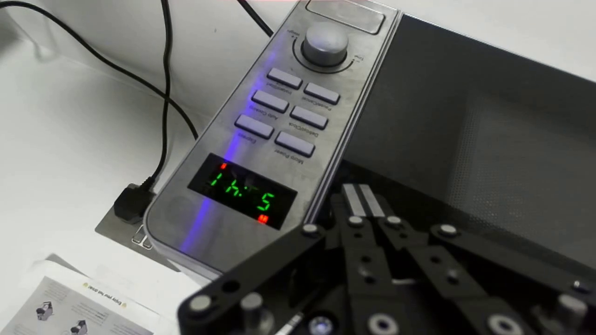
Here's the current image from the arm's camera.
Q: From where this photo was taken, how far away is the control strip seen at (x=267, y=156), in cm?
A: 18.6
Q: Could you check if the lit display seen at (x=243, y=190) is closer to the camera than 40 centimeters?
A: yep
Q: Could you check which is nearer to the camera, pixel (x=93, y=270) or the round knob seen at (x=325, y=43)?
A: round knob seen at (x=325, y=43)
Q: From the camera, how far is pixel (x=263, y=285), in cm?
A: 9.2
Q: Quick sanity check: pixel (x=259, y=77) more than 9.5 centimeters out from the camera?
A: yep
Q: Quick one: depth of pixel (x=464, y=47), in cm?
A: 24.8
